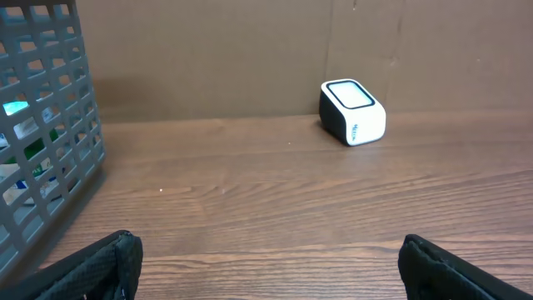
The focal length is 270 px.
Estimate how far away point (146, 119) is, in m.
0.638
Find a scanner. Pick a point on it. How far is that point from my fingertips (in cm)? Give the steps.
Where the fingertips would meet: at (264, 246), depth ≈ 9.5 cm
Scanner: at (352, 112), depth ≈ 47.9 cm
Ahead = object depth - fingertip depth = 47.9 - 9.5 = 38.4 cm
Right of the fingertips ≈ 15.2 cm
Down from the fingertips ≈ -10.2 cm
Straight-line distance = sqrt(ahead^2 + right^2 + down^2) = sqrt(38.4^2 + 15.2^2 + (-10.2)^2) = 42.5 cm
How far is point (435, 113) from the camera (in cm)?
61.6
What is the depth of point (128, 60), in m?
0.571
